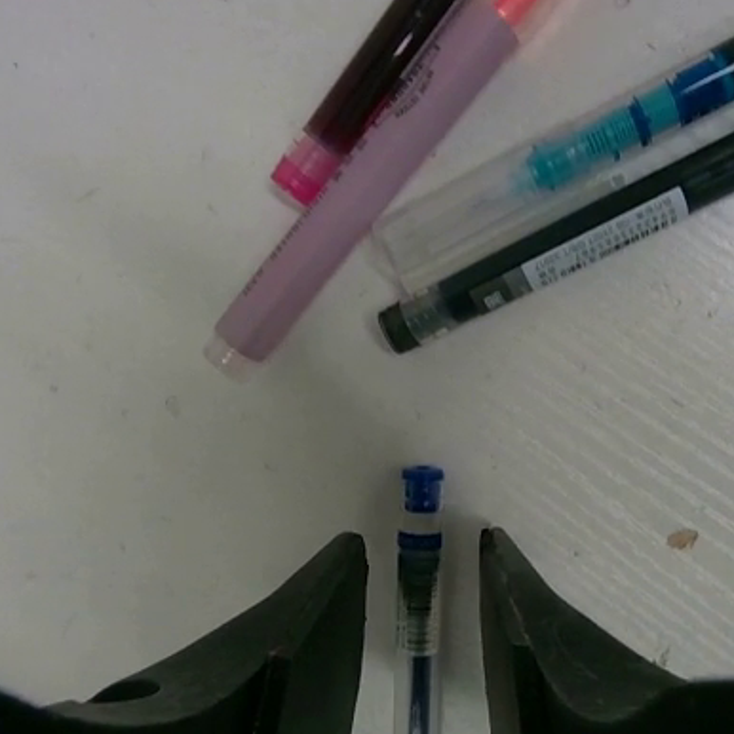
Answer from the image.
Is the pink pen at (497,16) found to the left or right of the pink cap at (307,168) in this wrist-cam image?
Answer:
right
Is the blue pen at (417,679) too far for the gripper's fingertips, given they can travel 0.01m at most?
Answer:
yes
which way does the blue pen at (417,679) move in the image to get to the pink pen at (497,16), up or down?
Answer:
up
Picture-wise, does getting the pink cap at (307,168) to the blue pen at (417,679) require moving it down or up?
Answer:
down
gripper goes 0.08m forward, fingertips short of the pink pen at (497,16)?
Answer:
no
